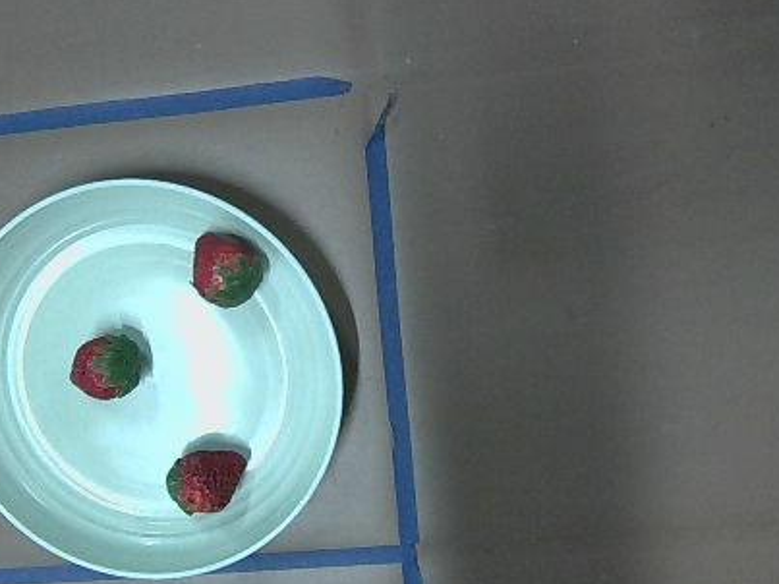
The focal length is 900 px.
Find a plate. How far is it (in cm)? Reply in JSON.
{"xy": [8, 443], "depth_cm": 46.4}
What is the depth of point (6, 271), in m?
0.445
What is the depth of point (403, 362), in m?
0.452
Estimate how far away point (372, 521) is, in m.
0.471
